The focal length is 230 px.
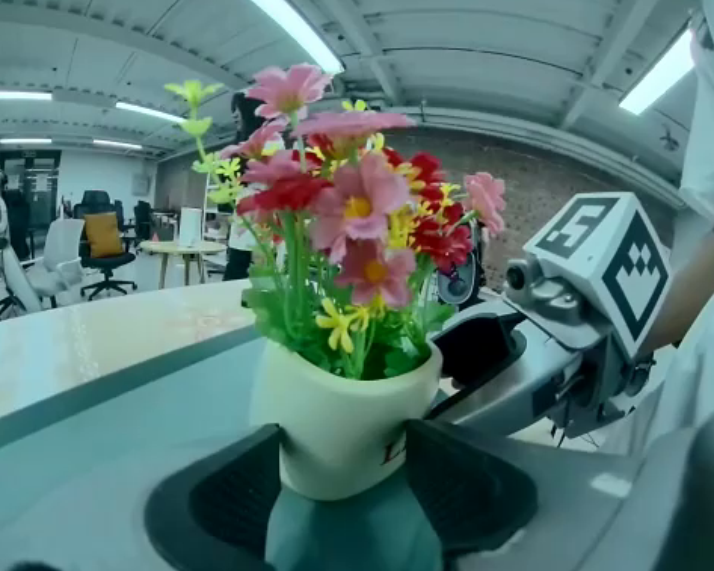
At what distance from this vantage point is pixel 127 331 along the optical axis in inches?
7.64

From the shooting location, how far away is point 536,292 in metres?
0.138

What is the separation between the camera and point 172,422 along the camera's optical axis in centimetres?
11.8

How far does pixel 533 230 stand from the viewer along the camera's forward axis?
2370 millimetres

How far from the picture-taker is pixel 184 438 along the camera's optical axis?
0.361 ft

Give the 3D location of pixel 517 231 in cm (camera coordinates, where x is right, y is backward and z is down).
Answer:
(189.9, -244.7, -67.6)

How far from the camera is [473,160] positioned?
2549mm

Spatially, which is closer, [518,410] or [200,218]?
[518,410]

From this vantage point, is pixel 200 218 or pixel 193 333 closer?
pixel 193 333

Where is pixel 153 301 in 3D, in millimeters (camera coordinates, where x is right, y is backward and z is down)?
(-322, -284, 16)

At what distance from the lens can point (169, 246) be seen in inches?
46.85

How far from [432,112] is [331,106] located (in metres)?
1.294

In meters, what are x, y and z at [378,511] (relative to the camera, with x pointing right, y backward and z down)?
(0.014, -0.092, 0.125)

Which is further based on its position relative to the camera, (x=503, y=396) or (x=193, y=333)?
(x=193, y=333)

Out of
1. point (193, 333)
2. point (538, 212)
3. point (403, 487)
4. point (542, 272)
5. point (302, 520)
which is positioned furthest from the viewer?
point (538, 212)

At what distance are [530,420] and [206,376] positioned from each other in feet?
0.805

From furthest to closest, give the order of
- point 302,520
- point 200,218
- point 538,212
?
point 538,212, point 200,218, point 302,520

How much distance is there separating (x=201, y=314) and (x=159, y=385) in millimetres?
158

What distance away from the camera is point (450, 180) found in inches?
105.27

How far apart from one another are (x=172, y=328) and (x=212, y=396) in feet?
0.462

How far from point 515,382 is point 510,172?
324.4cm

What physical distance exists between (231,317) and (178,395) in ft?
0.551

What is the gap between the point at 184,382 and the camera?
0.157 m
